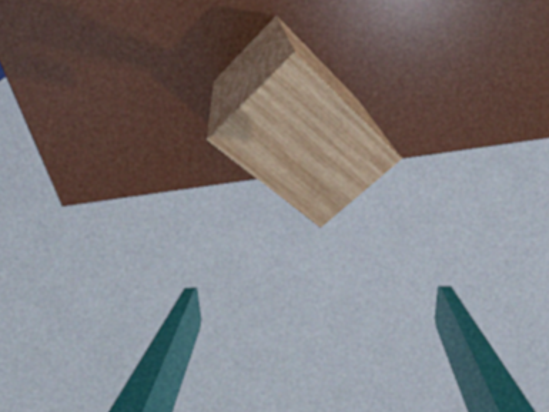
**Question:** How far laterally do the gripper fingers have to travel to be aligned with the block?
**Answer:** I'd say 0.8 cm left.

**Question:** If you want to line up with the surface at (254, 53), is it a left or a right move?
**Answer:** Confirmed: left.

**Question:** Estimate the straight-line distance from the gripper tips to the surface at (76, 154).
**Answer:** 23.3 cm from the fingertips.

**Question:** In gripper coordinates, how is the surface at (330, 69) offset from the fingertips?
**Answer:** The fingertips need to go 1.1 cm right, 3.6 cm up and 18.9 cm forward.

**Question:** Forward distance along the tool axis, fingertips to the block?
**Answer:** About 9.7 cm.

